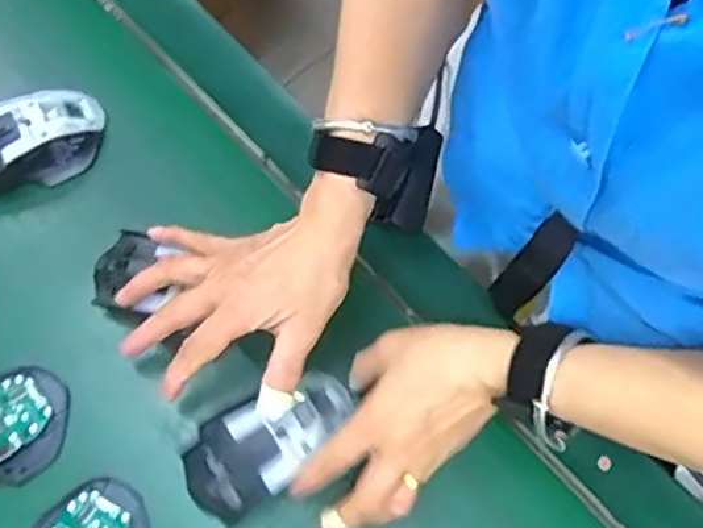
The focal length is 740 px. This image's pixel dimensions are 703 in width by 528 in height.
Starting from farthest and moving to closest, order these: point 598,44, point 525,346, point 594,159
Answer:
point 525,346 → point 594,159 → point 598,44

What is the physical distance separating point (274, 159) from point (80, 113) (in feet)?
0.502

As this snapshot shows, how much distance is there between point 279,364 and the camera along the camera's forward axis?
0.433 m

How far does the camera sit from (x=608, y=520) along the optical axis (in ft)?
1.594

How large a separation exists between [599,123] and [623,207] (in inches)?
1.38

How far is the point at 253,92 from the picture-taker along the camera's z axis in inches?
22.81

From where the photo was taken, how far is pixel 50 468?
1.569ft

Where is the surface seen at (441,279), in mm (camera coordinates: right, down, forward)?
(62, 11, 513)

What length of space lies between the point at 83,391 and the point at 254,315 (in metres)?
0.152

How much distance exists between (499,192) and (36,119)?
0.340m

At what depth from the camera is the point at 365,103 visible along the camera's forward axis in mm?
419

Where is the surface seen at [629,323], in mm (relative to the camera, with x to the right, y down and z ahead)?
(142, 30, 379)

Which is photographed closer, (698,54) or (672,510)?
(698,54)

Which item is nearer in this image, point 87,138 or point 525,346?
point 525,346

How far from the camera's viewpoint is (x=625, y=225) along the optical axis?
0.267 m

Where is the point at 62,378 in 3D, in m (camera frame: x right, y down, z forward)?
(-0.199, 0.079, 0.502)

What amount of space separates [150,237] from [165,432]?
131mm

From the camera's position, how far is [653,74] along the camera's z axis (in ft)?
0.712

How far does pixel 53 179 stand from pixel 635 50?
0.453 m

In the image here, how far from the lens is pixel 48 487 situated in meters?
0.475

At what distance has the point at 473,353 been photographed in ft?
1.326

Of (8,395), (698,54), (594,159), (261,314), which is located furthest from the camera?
(8,395)

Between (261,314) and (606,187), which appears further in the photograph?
(261,314)
